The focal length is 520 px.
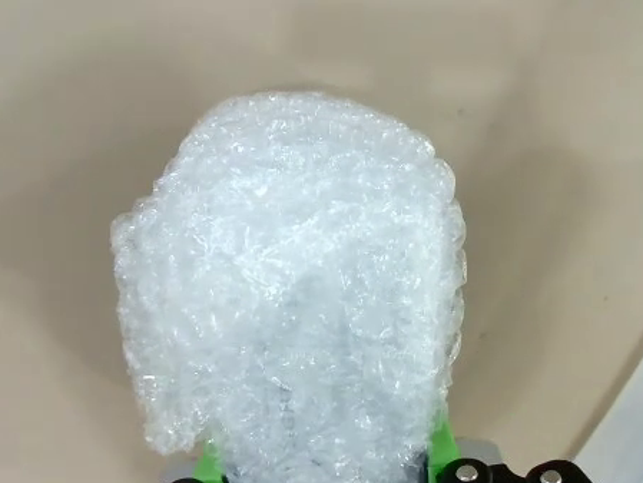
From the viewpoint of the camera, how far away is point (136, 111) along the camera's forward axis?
0.174 metres

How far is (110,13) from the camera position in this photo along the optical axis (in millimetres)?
162

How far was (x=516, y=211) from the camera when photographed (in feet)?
0.637

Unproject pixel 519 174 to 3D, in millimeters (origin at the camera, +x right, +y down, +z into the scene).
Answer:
(76, -26, 189)

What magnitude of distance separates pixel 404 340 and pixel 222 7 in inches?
4.92

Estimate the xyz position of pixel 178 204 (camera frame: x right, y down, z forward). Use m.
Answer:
(-0.035, -0.009, 0.125)

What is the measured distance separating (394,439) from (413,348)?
0.89 inches

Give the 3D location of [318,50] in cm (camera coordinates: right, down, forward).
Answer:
(-0.1, -6.6, 17.2)

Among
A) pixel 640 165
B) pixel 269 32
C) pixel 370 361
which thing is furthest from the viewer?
pixel 640 165

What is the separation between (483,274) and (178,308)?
0.418 ft

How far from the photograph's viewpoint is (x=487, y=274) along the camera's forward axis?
0.661ft

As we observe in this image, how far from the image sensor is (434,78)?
0.580ft

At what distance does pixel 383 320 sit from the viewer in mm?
119

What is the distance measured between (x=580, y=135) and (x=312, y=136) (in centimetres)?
12.0

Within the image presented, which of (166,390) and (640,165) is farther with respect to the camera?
(640,165)

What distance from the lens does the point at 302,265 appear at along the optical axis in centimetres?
11.9

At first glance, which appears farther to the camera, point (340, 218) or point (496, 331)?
point (496, 331)

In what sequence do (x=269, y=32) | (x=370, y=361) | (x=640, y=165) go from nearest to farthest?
(x=370, y=361) < (x=269, y=32) < (x=640, y=165)

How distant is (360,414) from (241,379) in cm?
3.0

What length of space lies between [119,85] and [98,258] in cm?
6.7

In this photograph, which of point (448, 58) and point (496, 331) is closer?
point (448, 58)

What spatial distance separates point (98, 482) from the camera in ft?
0.737

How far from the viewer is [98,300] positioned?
195 mm
